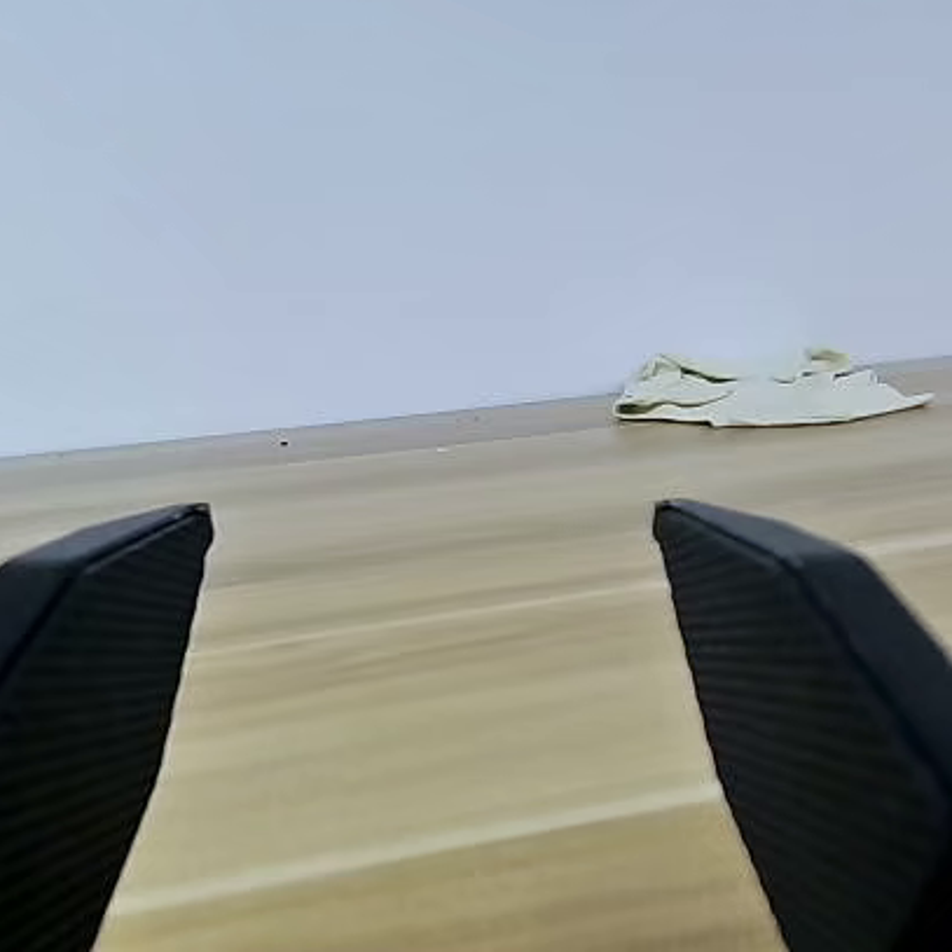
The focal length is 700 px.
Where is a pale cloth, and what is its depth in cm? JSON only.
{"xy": [770, 387], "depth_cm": 56.2}
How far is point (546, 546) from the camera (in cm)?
31.7
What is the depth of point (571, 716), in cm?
19.5
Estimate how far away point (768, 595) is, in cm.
7.2
